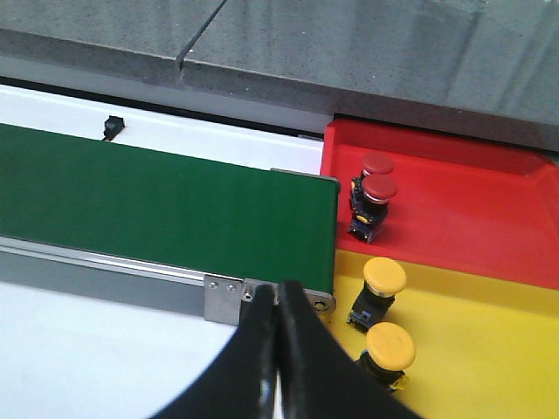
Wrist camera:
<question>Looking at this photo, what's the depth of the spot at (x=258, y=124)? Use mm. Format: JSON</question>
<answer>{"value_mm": 652}</answer>
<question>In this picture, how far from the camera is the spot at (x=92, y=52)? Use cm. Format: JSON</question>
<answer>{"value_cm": 59.9}</answer>
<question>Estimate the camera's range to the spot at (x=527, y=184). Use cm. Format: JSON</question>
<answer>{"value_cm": 61.6}</answer>
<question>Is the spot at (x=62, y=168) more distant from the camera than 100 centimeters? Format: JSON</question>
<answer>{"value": false}</answer>
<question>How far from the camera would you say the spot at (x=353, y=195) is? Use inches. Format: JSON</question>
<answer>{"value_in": 20.7}</answer>
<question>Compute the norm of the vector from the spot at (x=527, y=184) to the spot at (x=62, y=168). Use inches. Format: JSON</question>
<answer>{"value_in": 23.6}</answer>
